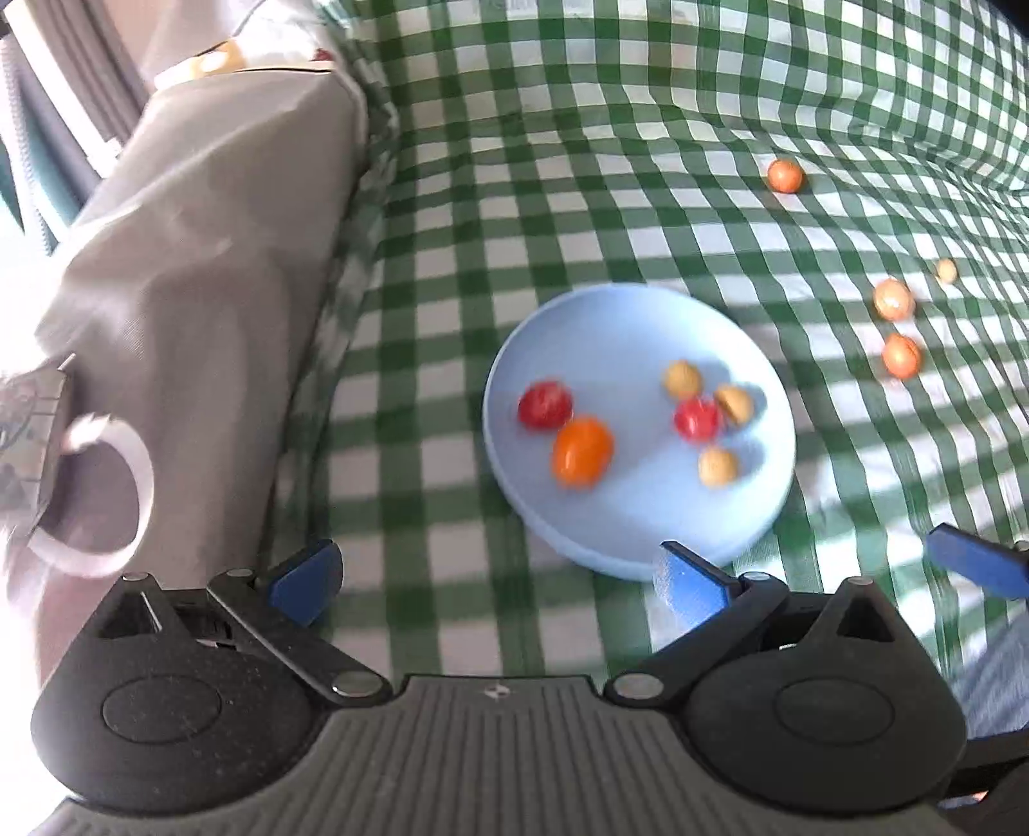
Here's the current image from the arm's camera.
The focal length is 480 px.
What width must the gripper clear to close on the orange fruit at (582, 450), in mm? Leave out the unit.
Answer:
34
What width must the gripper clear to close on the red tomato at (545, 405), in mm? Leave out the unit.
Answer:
33
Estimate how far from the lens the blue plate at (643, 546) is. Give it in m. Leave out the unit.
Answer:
0.258
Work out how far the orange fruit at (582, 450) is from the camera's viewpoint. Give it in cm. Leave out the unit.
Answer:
26.3
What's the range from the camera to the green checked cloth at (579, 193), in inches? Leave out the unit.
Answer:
15.8
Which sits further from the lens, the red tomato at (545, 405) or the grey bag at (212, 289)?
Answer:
red tomato
